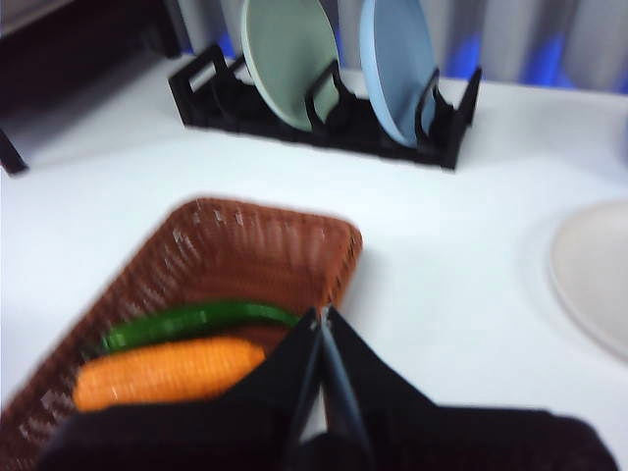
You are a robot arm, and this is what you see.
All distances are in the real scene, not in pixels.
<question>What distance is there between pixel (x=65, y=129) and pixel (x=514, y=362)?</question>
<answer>720 millimetres</answer>
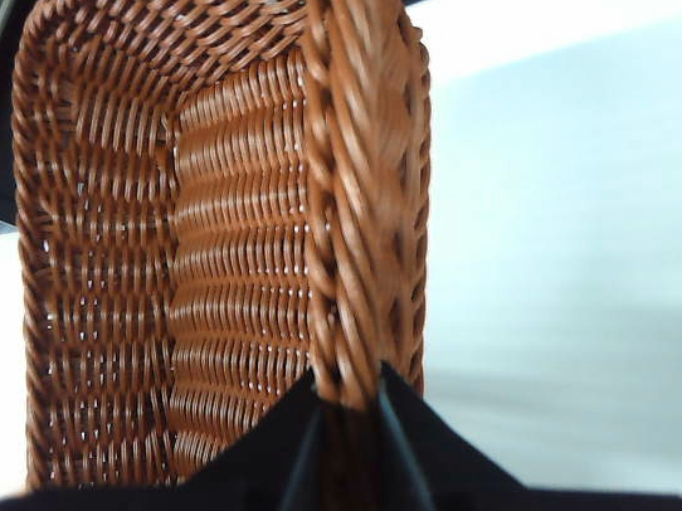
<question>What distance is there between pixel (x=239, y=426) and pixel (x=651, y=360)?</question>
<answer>188 millimetres</answer>
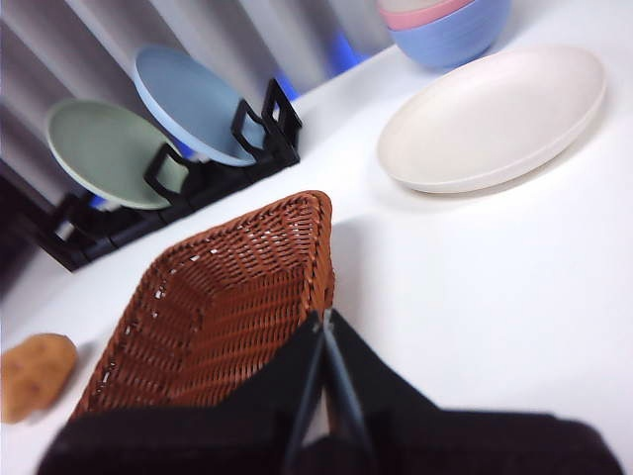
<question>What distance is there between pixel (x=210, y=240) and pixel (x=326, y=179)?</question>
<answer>172 millimetres</answer>
